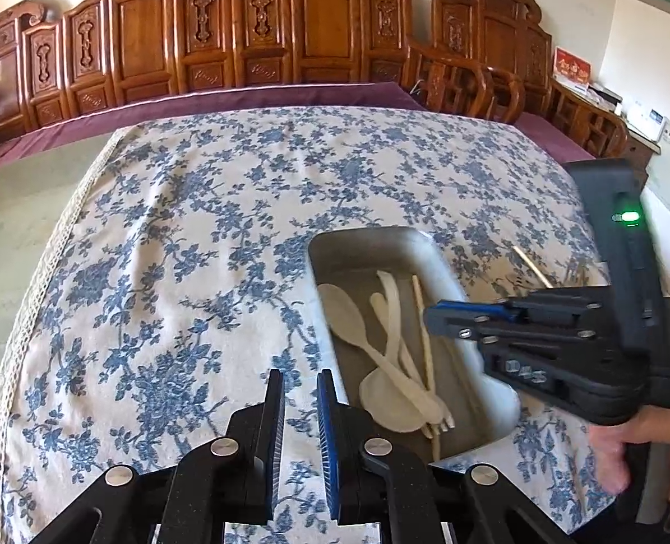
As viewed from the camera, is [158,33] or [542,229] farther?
[158,33]

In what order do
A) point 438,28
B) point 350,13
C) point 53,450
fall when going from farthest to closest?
point 438,28
point 350,13
point 53,450

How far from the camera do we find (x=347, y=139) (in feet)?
1.893

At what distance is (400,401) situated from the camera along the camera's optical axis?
0.232 metres

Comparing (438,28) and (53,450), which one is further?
(438,28)

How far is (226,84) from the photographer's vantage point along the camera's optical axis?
1.136 m

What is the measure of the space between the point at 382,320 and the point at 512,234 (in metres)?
0.268

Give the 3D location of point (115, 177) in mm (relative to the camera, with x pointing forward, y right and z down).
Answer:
(453, -343, -157)

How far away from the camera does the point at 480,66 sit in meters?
0.782

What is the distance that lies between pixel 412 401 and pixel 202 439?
155mm

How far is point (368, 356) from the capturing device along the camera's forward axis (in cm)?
27.9

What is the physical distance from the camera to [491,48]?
121.7cm

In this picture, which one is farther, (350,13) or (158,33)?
(350,13)

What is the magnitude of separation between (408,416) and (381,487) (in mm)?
169

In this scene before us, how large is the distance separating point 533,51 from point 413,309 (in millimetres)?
1723

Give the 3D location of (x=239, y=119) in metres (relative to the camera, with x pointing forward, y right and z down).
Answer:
(0.618, -0.183, -0.307)

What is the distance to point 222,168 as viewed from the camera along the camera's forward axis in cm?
47.8

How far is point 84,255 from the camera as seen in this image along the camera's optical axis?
33.4 centimetres

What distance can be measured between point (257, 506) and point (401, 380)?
201mm

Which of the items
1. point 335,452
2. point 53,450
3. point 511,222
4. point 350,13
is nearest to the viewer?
point 335,452

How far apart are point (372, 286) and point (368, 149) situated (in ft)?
1.028

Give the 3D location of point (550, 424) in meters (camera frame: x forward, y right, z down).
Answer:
(0.248, 0.202, 0.134)

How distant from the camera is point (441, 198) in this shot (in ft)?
1.555
